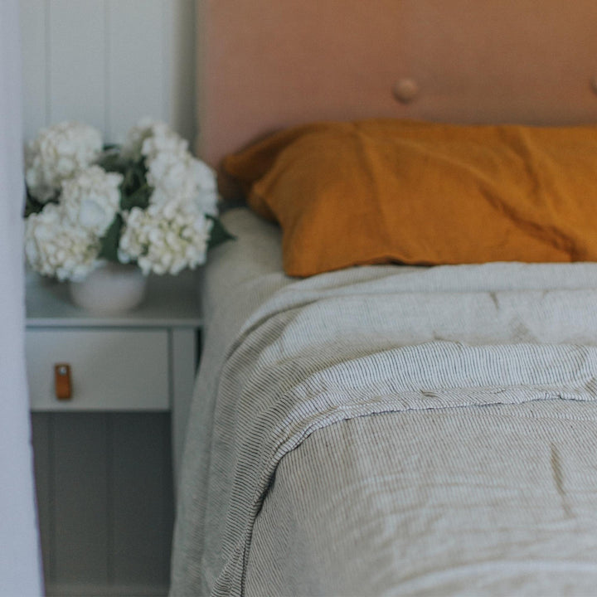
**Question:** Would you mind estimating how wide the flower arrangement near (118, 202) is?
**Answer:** 0.36 meters

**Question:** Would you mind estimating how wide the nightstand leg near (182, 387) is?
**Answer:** 0.04 meters

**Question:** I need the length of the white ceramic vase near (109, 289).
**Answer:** 0.15 meters

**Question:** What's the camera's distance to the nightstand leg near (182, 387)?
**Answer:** 2.27 meters

